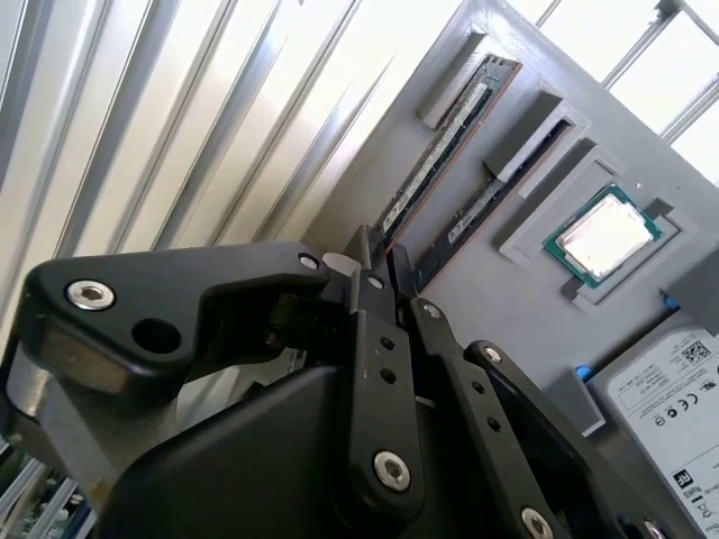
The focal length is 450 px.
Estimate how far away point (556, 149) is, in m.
0.164
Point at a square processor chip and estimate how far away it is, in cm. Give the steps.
Location: (608, 230)
Edge pixels: (569, 268), (636, 208)
Size in pixels = sqrt((636 - 569)**2 + (268 - 208)**2) = 90 px
Physical size ~ 3.7 cm
Depth = focal length * physical size / size in pixels = 450 * 3.7 / 90 = 18.5 cm
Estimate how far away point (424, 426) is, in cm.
8.4
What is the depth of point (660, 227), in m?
0.194
